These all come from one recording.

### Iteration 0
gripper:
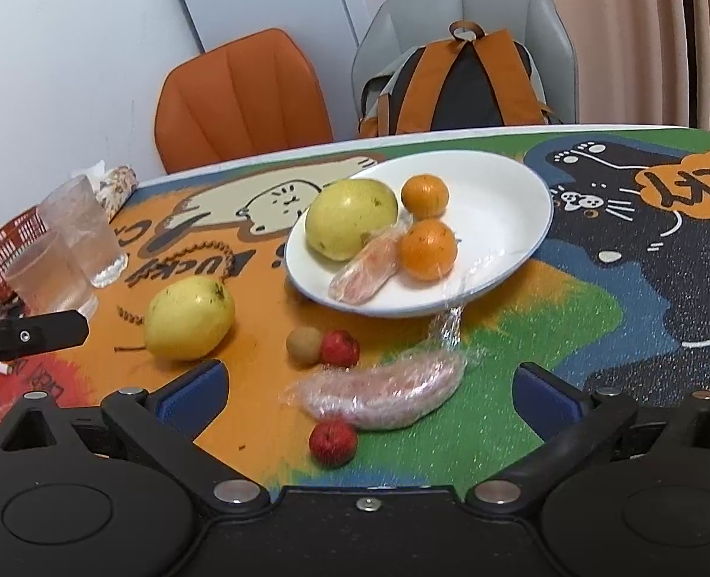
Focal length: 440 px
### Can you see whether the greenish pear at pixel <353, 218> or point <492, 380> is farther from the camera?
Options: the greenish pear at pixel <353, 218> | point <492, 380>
the greenish pear at pixel <353, 218>

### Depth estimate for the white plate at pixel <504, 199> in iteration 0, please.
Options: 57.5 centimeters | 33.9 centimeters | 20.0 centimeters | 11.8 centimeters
33.9 centimeters


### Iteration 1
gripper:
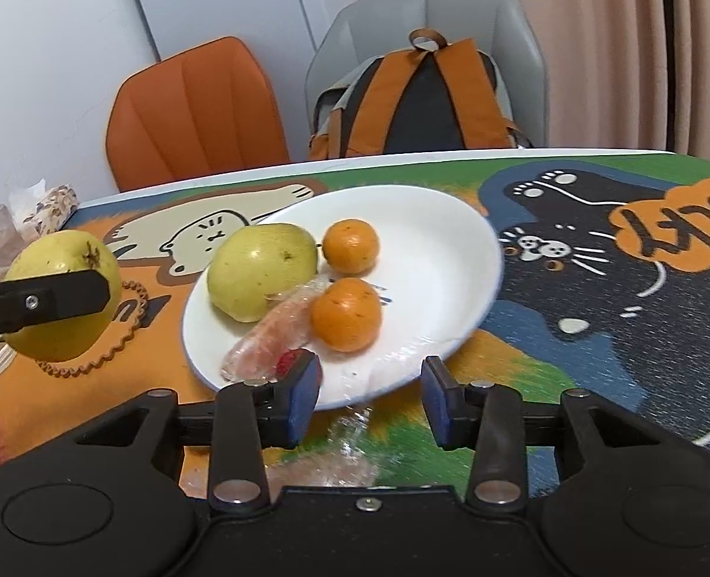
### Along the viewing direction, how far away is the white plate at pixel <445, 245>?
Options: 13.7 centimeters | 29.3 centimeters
29.3 centimeters

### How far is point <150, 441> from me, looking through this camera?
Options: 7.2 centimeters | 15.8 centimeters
7.2 centimeters

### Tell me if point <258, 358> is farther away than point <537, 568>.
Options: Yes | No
Yes

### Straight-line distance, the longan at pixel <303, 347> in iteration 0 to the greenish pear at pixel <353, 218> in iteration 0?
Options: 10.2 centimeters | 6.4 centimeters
10.2 centimeters

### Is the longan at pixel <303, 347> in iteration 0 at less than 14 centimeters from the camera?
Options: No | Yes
No

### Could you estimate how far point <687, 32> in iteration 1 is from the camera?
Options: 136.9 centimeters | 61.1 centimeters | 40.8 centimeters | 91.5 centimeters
91.5 centimeters

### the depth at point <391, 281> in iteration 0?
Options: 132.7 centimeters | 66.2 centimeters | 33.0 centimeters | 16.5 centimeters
33.0 centimeters

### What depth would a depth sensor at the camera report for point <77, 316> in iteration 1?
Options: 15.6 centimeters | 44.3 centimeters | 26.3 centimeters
15.6 centimeters

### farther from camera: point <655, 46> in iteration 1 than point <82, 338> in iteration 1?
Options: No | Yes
Yes

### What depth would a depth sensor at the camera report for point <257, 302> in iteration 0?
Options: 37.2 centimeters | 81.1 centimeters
37.2 centimeters

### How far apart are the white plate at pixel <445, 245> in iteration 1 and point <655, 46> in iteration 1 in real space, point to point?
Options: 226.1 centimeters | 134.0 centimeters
134.0 centimeters

